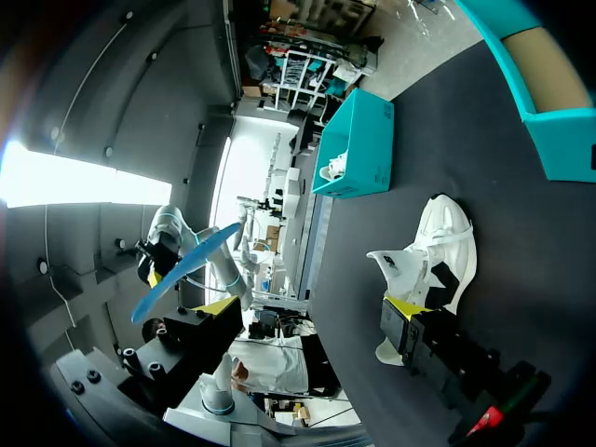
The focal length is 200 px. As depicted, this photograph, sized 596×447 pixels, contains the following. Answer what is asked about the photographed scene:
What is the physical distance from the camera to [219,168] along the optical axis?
4350 millimetres

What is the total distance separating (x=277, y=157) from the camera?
180.37 inches

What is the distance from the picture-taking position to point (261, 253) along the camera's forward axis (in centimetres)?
459.9

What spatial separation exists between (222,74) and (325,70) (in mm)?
2230

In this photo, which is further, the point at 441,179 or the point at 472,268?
the point at 441,179

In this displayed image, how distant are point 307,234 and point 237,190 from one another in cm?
366.7

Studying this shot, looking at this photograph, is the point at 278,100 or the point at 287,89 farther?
the point at 278,100

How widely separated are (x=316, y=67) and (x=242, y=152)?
9.113ft

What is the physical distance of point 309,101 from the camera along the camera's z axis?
4.017 m

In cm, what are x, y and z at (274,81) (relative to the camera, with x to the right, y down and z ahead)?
(-77.3, -296.2, 305.0)

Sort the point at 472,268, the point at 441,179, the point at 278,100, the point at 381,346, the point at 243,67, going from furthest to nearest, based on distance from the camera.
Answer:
1. the point at 278,100
2. the point at 243,67
3. the point at 441,179
4. the point at 381,346
5. the point at 472,268

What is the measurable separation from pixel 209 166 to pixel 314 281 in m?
4.574

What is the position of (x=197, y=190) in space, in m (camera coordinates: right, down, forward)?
(-2.915, -0.982, 4.285)

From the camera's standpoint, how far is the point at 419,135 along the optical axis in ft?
1.259

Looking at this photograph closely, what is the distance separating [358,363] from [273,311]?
2459mm

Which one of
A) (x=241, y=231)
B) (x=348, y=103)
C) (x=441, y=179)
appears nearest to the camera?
(x=441, y=179)

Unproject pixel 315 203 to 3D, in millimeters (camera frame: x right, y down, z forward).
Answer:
(18, -187, 1419)

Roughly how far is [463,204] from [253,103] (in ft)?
18.371

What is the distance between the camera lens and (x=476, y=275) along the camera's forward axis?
217 mm

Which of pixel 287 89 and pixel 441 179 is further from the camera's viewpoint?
pixel 287 89

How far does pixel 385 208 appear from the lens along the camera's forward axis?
20.17 inches

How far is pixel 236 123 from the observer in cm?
436.3

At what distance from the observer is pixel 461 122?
0.833ft
